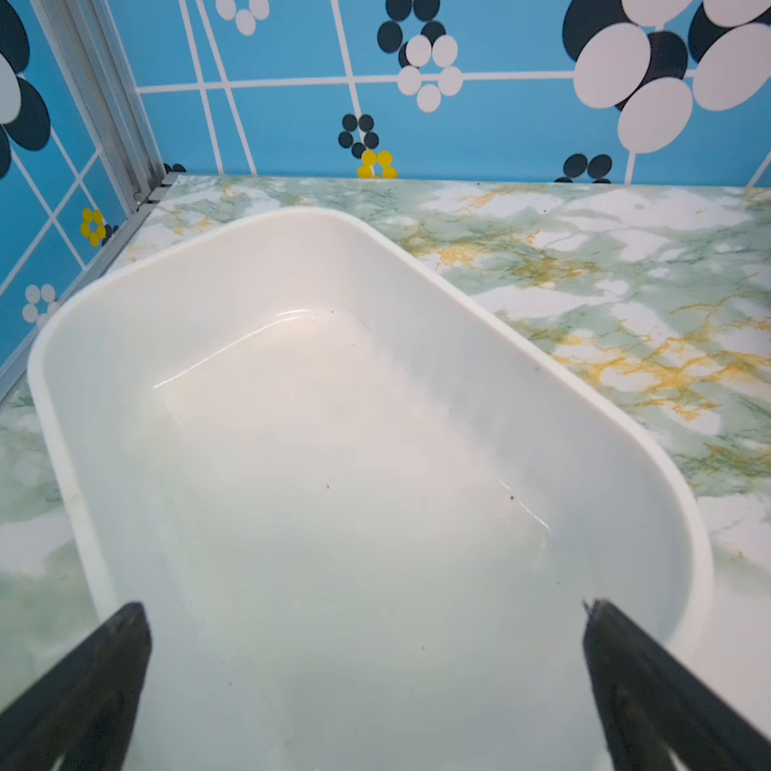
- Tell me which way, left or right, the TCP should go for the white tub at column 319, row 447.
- Left
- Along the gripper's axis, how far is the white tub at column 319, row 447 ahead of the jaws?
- 12.4 cm
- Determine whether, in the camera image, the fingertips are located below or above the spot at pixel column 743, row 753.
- Above
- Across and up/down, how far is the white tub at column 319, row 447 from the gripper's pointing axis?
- 1.9 cm to the left / 4.6 cm down
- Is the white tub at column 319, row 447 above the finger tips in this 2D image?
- Yes
